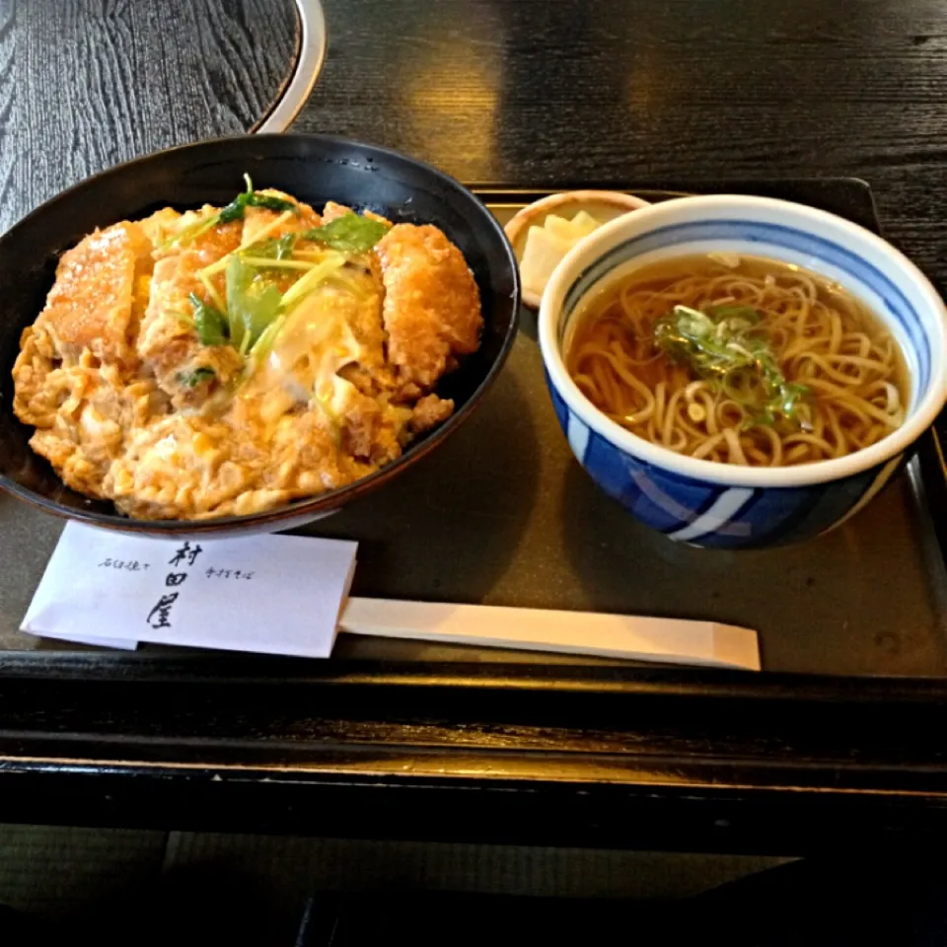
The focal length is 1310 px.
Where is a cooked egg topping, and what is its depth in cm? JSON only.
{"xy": [243, 353], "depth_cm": 42.6}
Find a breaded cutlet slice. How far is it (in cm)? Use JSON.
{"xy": [426, 303], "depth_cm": 43.6}
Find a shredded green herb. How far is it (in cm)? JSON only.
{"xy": [733, 359], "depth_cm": 41.8}
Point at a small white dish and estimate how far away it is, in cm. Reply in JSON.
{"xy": [568, 211], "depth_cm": 51.8}
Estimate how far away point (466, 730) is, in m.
0.389
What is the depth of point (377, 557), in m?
0.425
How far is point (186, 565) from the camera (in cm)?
42.1
